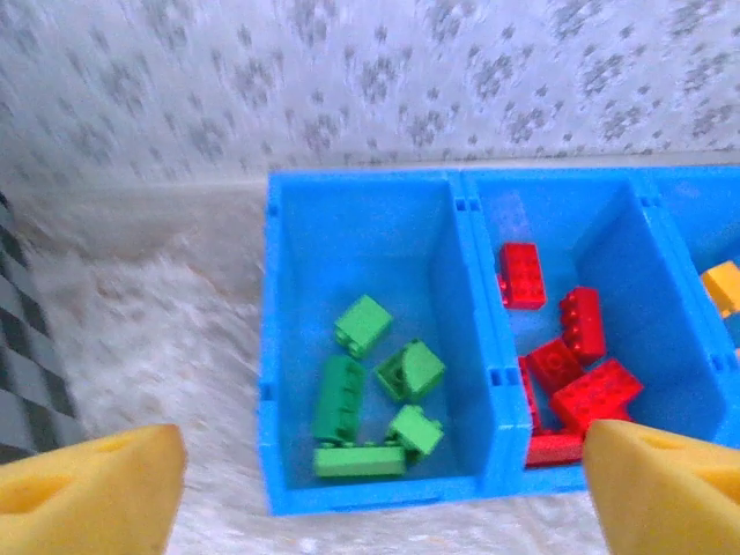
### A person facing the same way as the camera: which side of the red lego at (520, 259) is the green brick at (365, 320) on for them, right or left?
left

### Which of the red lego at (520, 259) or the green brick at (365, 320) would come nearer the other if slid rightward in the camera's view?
the green brick

